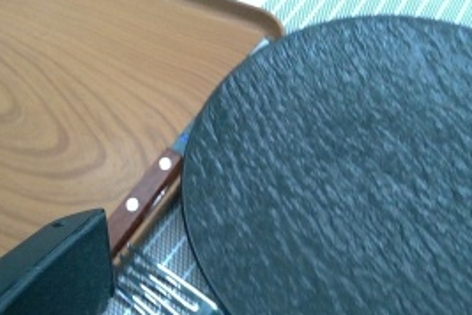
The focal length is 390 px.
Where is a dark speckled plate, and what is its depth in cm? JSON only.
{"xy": [391, 128], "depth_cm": 19.6}
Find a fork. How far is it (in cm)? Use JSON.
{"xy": [182, 314], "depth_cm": 17.4}
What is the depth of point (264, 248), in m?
0.169
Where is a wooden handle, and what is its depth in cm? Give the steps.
Location: (144, 197)
Edges: (129, 191), (151, 209)
Span in the image = √((151 - 129)² + (209 - 191)²) = 28 px
Real span ≈ 1.5 cm
Distance = focal length × real span / span in the image = 390 × 1.5 / 28 = 20.9 cm
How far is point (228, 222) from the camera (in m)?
0.175
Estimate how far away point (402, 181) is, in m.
0.183
